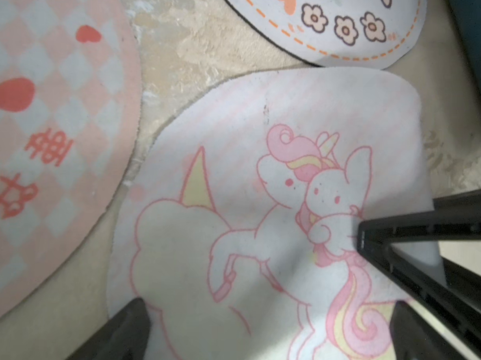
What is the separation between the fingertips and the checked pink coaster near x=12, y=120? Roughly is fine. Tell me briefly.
approx 0.11m
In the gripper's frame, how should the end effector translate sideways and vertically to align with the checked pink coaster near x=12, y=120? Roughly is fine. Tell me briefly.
Move the gripper 0.09m left and 0.06m up.
